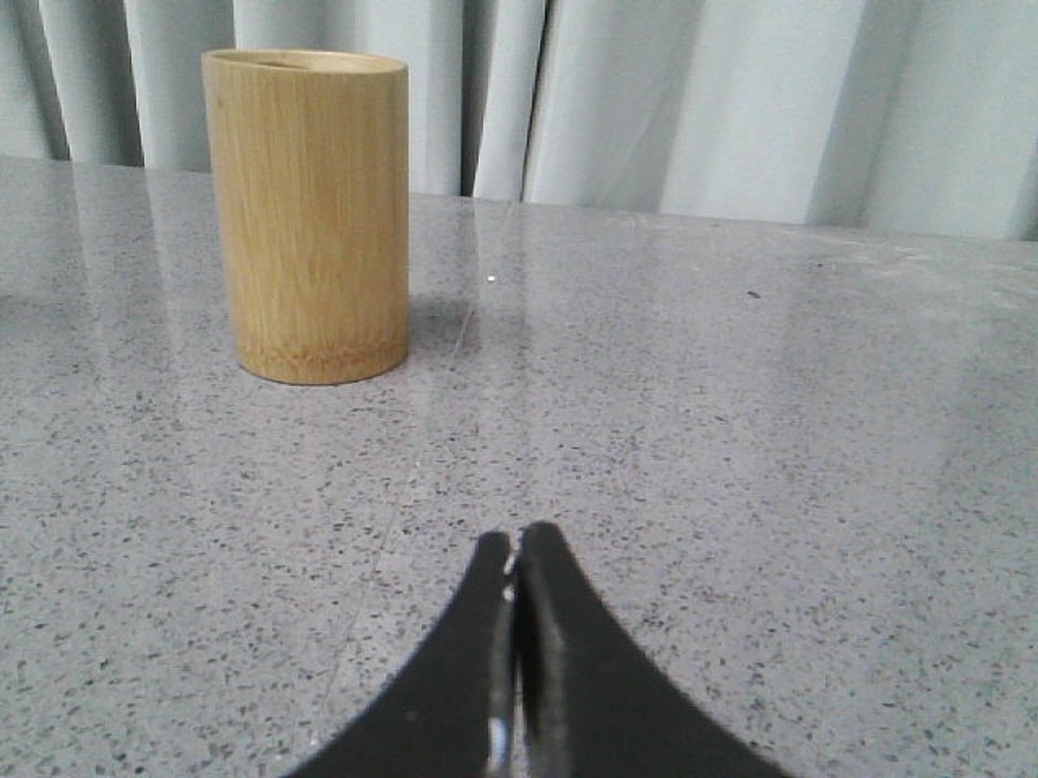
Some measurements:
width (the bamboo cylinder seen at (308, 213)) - 0.075 m
